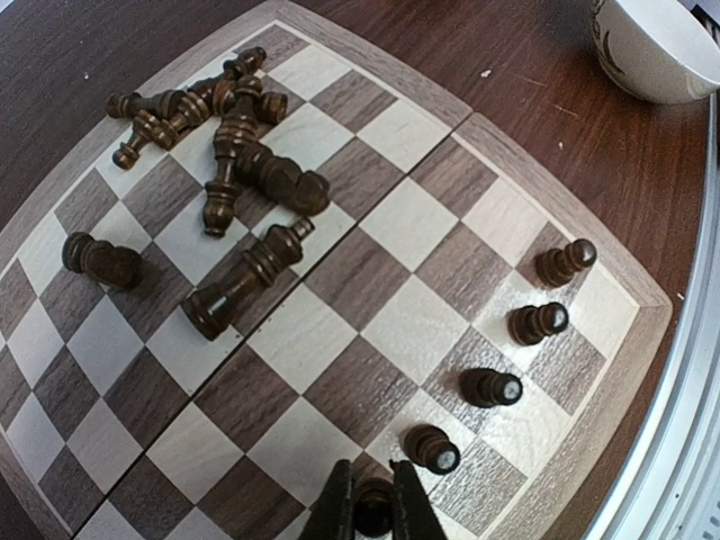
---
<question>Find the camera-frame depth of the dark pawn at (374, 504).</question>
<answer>~83 mm.</answer>
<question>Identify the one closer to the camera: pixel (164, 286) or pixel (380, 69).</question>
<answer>Pixel (164, 286).</answer>
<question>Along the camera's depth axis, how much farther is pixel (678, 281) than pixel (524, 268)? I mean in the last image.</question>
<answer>~34 mm.</answer>
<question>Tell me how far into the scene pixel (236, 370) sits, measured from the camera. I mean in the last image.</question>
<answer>~129 mm.</answer>
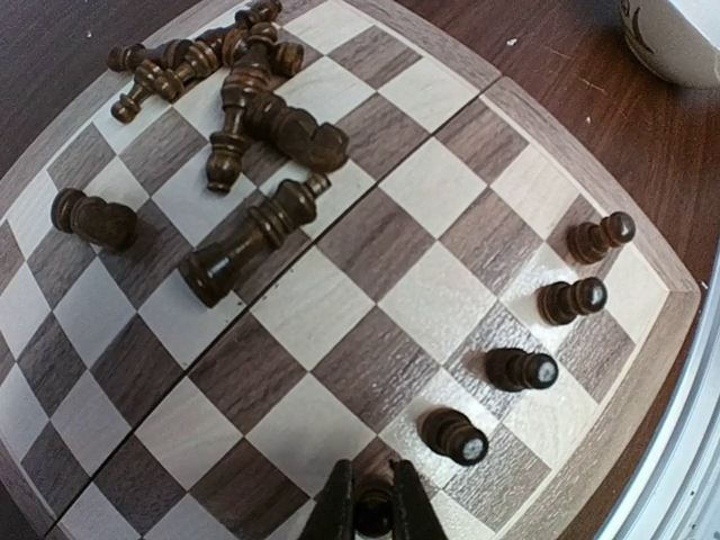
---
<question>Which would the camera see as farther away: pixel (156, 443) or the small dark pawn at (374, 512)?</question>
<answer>Pixel (156, 443).</answer>
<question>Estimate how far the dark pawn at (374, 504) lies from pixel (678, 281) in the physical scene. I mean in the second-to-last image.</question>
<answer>~221 mm.</answer>
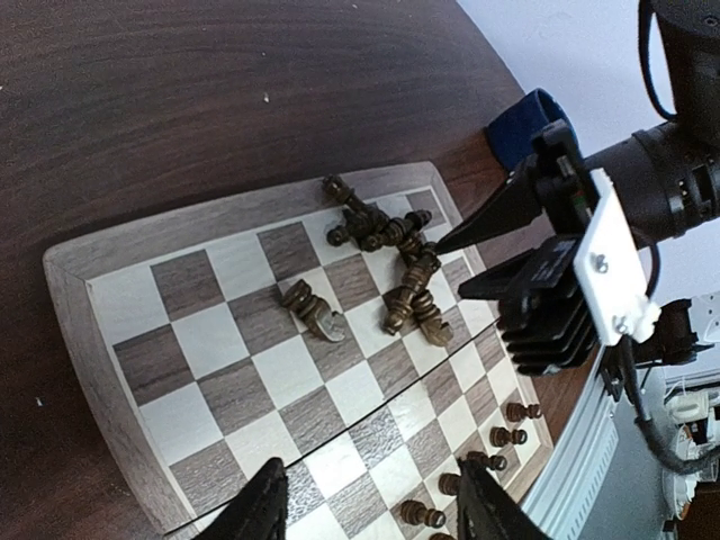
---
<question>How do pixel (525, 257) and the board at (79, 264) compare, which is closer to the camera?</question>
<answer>The board at (79, 264).</answer>
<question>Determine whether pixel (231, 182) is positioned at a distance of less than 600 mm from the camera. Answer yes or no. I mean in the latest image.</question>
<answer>Yes.</answer>
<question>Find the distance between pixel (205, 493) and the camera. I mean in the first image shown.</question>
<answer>~116 mm.</answer>
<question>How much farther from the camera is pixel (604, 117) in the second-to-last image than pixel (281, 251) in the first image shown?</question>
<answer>51 mm.</answer>
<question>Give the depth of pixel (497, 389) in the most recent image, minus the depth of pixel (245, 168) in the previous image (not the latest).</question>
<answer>146 mm.</answer>
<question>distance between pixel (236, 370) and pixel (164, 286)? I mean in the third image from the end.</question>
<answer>~45 mm.</answer>
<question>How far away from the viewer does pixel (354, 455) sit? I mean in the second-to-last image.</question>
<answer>~112 mm.</answer>
